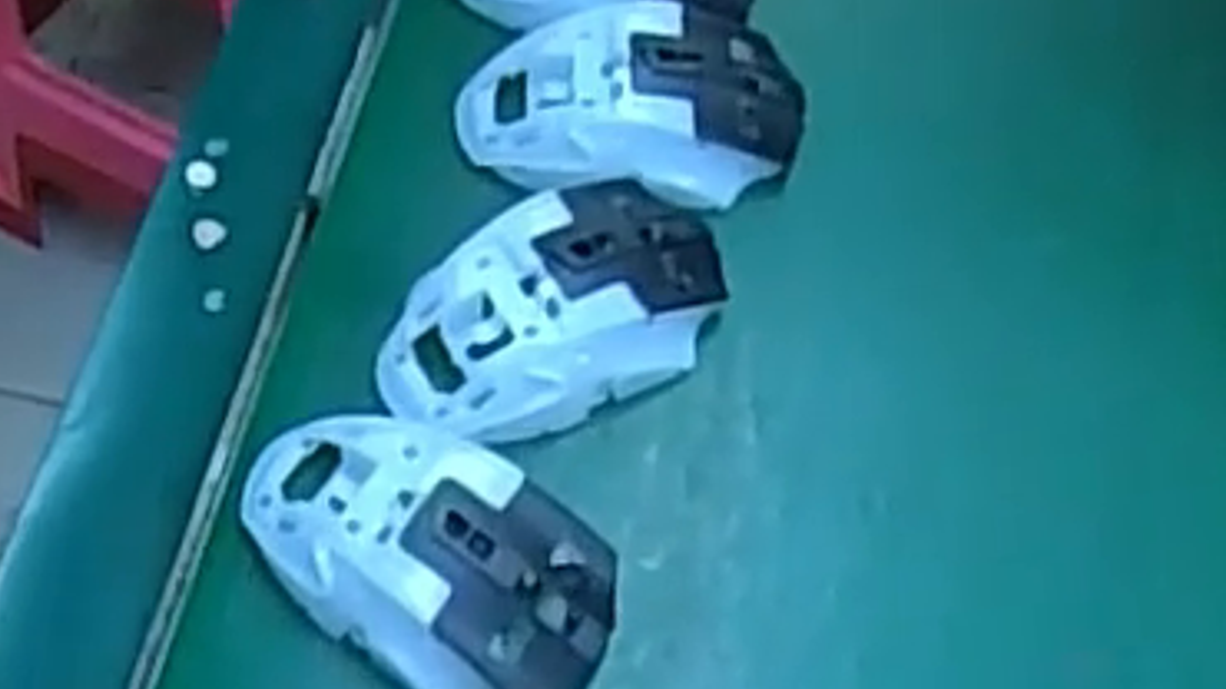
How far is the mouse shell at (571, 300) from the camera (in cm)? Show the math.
Endpoints: (376, 387), (714, 236)
Real span ≈ 11.8 cm
Span in pixels = √((714 − 376)² + (387 − 236)²) = 370 px
Focal length ≈ 1880 px
Distance = focal length × real span / span in pixels = 1880 × 11.8 / 370 = 60.0 cm
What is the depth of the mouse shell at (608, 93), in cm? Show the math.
Endpoints: (463, 86), (803, 133)
Real span ≈ 11.8 cm
Span in pixels = √((803 − 463)² + (133 − 86)²) = 343 px
Distance = focal length × real span / span in pixels = 1880 × 11.8 / 343 = 64.7 cm
